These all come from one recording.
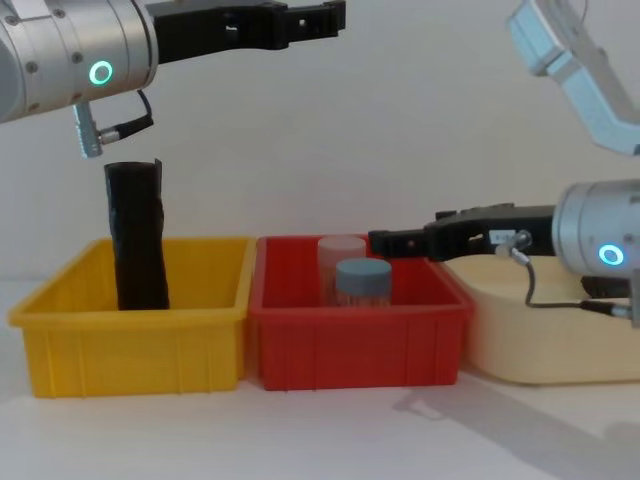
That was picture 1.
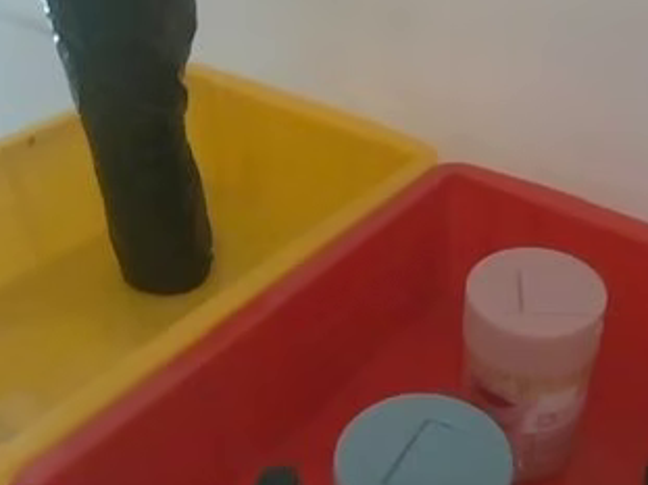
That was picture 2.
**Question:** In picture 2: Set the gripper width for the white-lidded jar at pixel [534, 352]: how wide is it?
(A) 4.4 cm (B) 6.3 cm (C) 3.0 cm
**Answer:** (A) 4.4 cm

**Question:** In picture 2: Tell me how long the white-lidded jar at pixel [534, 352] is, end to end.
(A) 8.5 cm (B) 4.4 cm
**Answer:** (A) 8.5 cm

